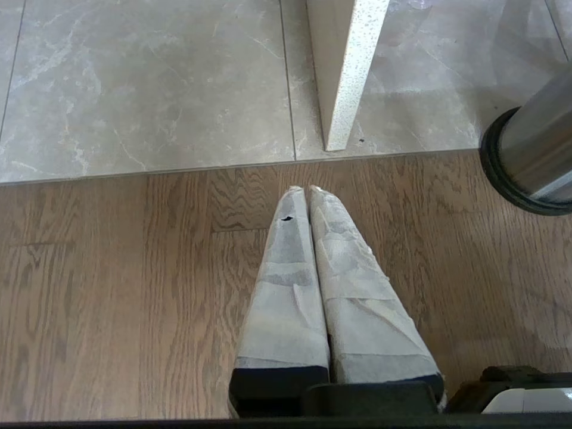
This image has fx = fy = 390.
1. how far away is the point at (289, 109) from the point at (70, 199)
(Unit: inches) Number only.
19
2. Which of the point at (385, 63) and the point at (70, 199) is at the greater distance from the camera?
point at (385, 63)
3. Depth to the point at (394, 210), please. (Unit: inches) Number only.
29
4. Depth to the point at (197, 240), please. (Unit: inches) Number only.
28
5. In terms of distance to the camera, which is greater: the point at (86, 264) or the point at (289, 109)?
point at (289, 109)
6. What's the distance to the point at (90, 183) from the camera position, in inches? Number only.
30
7. Give an estimate of the distance between the point at (197, 240) and the point at (86, 264). (Unit: inches) Number only.
8
8. Any idea how far the point at (385, 63) is from the point at (90, 183), in inches? Number only.
26
